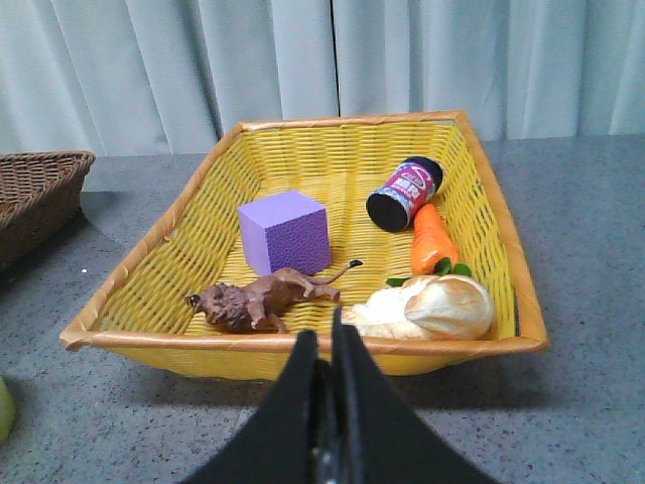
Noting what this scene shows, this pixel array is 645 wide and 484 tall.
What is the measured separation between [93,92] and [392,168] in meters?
0.48

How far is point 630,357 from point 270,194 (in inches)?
15.35

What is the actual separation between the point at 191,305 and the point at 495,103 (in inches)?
20.73

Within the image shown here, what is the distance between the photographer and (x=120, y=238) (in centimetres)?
56.1

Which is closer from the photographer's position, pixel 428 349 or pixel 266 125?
pixel 428 349

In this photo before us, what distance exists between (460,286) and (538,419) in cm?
9.7

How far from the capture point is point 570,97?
67.9 centimetres

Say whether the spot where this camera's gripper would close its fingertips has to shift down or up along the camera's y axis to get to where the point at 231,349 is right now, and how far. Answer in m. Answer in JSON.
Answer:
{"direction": "down", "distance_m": 0.038}

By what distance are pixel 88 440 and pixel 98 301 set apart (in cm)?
8.8

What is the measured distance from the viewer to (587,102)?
2.255ft

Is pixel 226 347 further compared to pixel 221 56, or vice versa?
pixel 221 56

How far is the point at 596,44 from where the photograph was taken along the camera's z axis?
0.65m

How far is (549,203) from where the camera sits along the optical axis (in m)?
0.54

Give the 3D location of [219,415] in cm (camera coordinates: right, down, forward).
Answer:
(-6.5, 12.1, 32.7)

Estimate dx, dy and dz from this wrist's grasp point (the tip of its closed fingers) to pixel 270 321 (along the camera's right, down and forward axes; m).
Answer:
(-0.039, 0.036, 0.254)

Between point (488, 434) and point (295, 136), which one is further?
point (295, 136)

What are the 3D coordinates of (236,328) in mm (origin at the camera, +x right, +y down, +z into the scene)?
(-61, 73, 369)

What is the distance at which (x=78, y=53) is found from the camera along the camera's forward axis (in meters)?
0.74

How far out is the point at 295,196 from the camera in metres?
0.46

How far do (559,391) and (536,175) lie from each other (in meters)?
0.35

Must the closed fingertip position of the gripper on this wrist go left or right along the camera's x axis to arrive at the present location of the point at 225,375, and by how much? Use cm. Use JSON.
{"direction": "left", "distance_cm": 6.7}

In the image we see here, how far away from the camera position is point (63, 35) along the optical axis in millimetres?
725

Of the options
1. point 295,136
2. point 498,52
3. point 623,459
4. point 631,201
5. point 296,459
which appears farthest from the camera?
point 498,52

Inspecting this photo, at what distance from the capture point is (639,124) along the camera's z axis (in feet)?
2.24

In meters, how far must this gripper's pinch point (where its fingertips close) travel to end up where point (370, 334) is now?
0.20

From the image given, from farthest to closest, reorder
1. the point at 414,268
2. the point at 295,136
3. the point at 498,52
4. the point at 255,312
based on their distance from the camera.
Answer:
1. the point at 498,52
2. the point at 295,136
3. the point at 414,268
4. the point at 255,312

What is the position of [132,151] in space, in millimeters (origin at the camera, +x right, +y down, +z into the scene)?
(-305, -128, 815)
